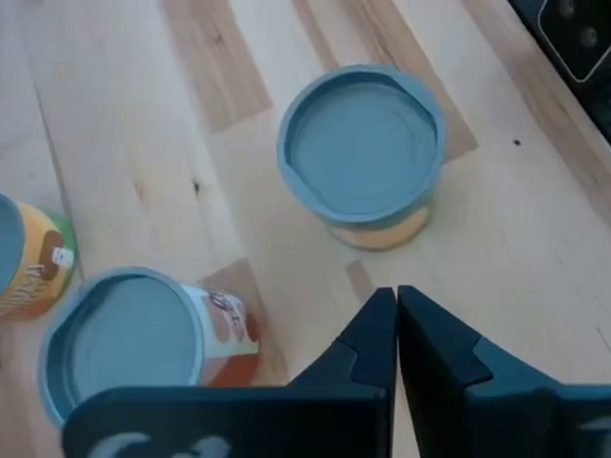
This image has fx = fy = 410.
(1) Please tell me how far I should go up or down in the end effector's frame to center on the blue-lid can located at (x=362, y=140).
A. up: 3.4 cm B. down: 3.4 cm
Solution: A
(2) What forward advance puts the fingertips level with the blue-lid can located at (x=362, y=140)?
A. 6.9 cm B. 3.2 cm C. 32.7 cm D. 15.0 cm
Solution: A
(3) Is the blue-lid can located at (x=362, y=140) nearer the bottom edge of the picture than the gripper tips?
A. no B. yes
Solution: A
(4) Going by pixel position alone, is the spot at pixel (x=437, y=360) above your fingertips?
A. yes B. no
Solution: B
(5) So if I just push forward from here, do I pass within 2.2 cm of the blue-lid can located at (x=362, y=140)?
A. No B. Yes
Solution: A
